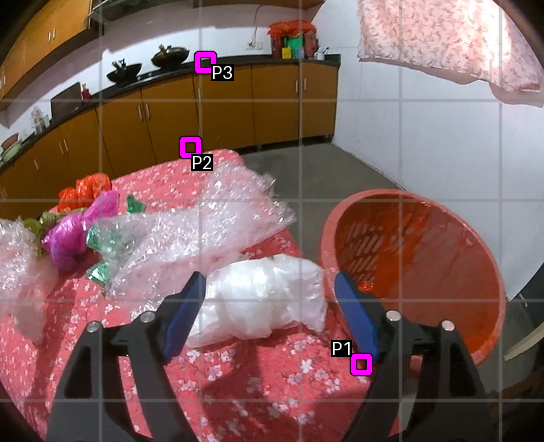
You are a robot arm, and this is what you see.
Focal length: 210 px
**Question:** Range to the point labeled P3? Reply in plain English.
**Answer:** The camera is separated from the point labeled P3 by 1438mm.

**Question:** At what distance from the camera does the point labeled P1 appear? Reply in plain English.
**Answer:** Along the camera's viewing axis, the point labeled P1 is 123mm out.

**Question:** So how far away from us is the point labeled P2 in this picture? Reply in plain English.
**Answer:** The picture puts the point labeled P2 at a depth of 1426mm.

